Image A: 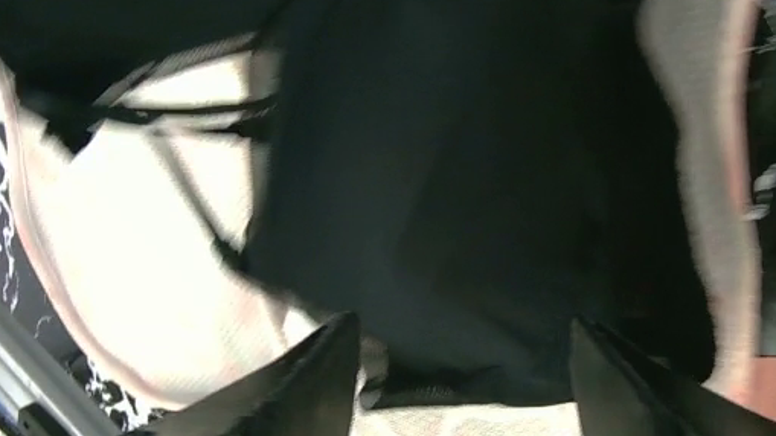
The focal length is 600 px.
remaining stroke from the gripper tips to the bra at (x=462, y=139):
4.7 cm.
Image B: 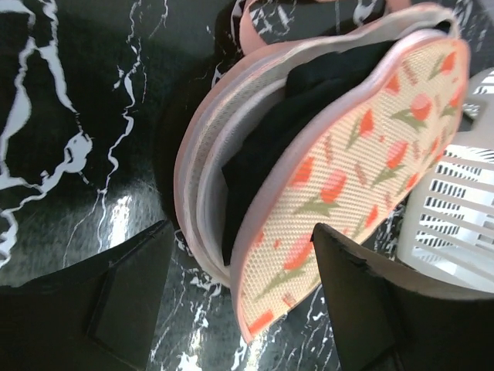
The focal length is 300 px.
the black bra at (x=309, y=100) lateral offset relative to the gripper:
Right: 3.6 cm.
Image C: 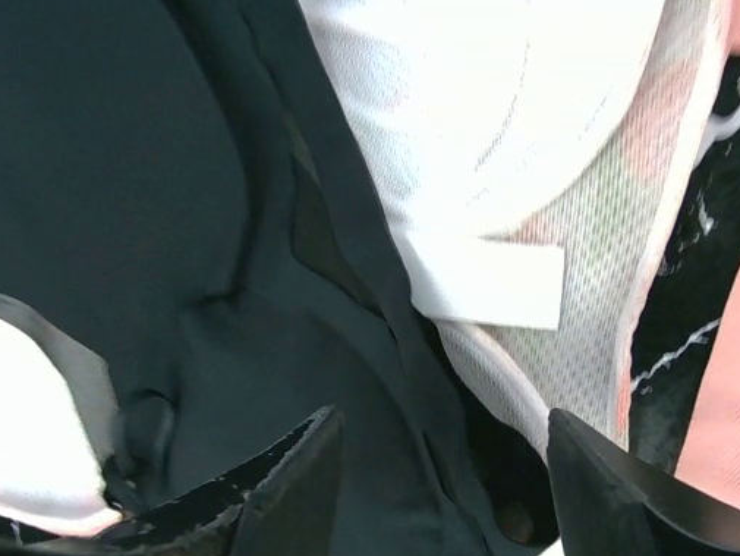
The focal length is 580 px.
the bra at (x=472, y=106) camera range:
16.1 cm.
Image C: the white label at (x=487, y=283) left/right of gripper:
Right.
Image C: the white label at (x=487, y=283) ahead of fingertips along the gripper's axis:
3.7 cm.
